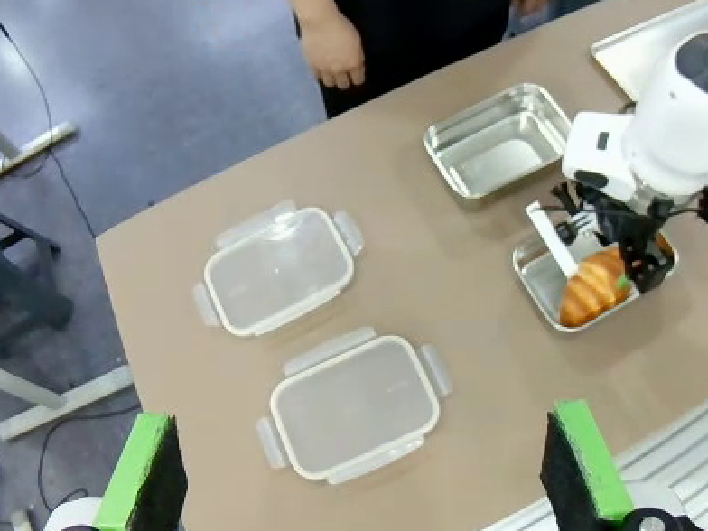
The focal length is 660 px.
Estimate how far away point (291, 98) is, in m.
2.13
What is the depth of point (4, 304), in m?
1.97
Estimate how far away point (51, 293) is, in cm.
183.9
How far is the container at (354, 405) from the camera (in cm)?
80.3
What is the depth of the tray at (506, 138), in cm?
90.6
